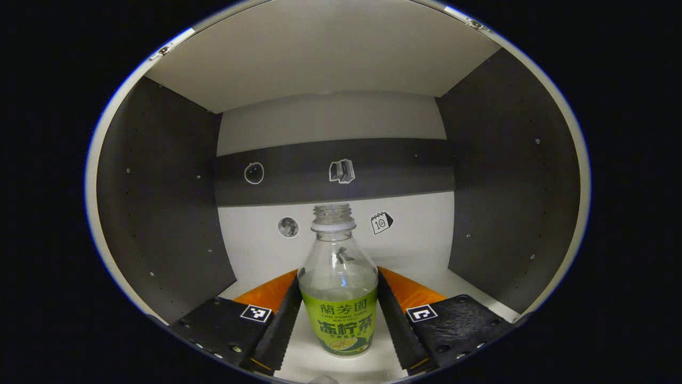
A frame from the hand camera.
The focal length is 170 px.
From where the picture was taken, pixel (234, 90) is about 197 mm away.
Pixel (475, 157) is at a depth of 213 mm.
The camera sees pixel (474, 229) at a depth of 226 mm.
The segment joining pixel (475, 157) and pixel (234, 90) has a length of 426 mm.
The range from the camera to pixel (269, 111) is 270 mm.
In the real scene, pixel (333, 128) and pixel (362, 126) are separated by 51 mm, point to point.
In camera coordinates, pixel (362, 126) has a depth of 282 mm.
